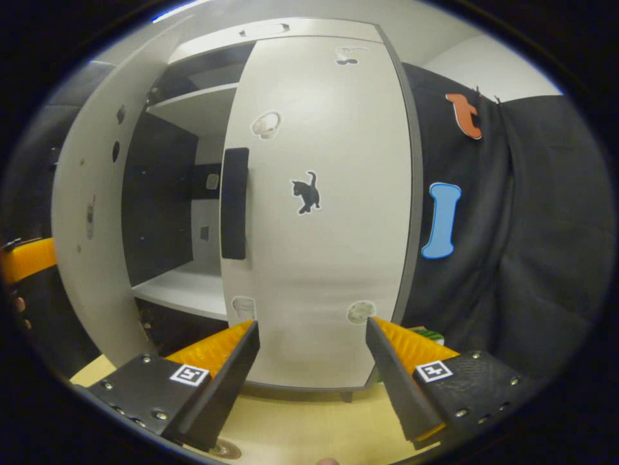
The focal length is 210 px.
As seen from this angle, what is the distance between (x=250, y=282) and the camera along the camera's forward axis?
260mm

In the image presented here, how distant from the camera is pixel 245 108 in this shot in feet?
0.742

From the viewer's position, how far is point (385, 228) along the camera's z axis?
240 millimetres

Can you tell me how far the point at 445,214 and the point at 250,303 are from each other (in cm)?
61.8

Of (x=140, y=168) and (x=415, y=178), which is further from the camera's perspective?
(x=140, y=168)

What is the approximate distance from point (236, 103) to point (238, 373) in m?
0.336

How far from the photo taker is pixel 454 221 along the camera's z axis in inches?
21.70

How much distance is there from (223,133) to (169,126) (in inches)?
6.95

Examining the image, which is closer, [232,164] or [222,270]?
[232,164]

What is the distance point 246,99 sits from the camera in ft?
0.734

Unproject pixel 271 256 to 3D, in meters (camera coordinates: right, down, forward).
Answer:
(-0.047, 0.034, 0.254)

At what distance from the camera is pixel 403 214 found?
23.6cm

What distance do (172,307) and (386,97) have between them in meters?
0.503

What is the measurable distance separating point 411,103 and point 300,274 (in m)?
0.311

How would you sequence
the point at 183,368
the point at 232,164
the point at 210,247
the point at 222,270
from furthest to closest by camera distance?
the point at 210,247 > the point at 222,270 > the point at 232,164 > the point at 183,368

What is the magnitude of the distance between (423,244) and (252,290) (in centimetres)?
53.5

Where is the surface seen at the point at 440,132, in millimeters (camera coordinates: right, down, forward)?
(445, -388, 516)

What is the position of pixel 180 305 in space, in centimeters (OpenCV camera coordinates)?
(-21.7, 13.8, 27.7)

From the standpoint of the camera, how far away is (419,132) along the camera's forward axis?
0.215 metres

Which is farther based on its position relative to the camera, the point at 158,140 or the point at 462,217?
the point at 462,217

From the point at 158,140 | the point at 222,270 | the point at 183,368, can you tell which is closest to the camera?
the point at 183,368

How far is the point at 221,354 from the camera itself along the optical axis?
0.289 feet

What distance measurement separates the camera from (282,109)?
0.225 metres
